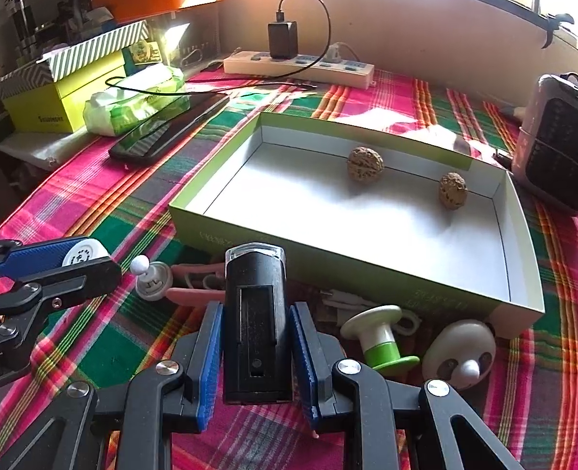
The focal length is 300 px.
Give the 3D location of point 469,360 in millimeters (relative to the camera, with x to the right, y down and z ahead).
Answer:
(94, 62, 122)

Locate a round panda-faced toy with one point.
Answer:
(457, 354)

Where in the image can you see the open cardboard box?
[522, 298]

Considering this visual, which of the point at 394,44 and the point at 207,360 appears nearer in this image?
the point at 207,360

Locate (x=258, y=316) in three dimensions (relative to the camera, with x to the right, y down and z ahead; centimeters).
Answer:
(-1.1, 3.0, 10.7)

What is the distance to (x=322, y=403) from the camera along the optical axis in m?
0.07

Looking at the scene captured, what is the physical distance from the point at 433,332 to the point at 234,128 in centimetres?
27.6

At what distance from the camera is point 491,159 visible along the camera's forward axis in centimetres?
28.6

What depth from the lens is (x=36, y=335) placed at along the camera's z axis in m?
0.07

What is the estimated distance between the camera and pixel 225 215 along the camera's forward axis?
21.8 cm

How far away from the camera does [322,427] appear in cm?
6.7

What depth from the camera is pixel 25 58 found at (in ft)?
1.53

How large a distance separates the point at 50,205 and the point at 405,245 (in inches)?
13.05

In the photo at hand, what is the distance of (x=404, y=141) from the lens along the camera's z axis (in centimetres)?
23.7

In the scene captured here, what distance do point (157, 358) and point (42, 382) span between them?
8.7 cm

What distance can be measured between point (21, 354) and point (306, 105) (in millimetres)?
373

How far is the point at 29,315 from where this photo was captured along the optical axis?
74mm

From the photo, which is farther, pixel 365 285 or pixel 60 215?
pixel 60 215
